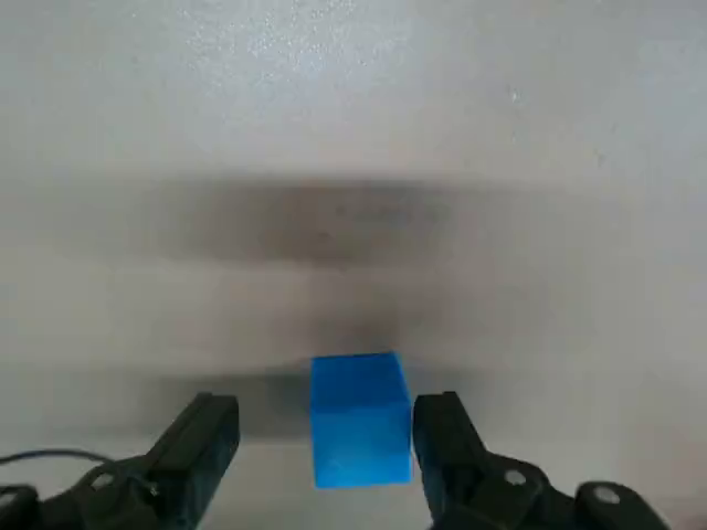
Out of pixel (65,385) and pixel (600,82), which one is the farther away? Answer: pixel (65,385)
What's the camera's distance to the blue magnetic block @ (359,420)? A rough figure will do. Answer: 142 mm
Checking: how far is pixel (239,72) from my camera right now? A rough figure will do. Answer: 138 mm
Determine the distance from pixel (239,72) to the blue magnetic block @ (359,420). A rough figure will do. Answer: 121 mm
